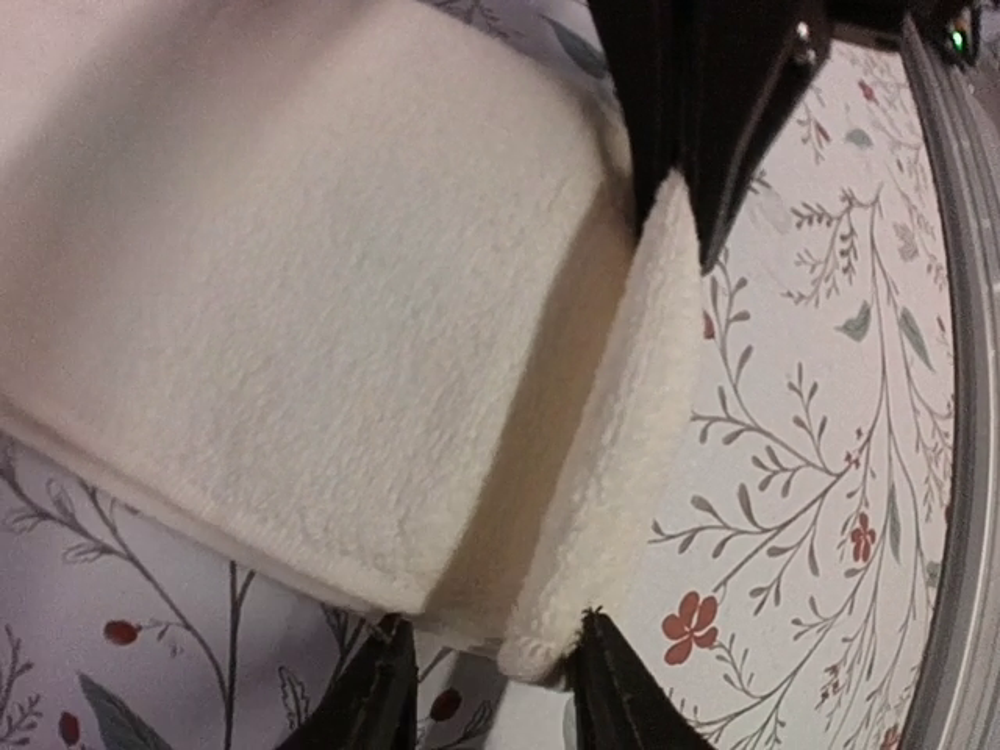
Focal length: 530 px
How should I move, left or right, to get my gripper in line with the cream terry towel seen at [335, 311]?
left
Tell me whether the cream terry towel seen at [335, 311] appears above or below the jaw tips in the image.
above
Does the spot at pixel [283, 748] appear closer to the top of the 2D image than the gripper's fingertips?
no
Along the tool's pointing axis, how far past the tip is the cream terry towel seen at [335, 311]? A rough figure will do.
~3 cm
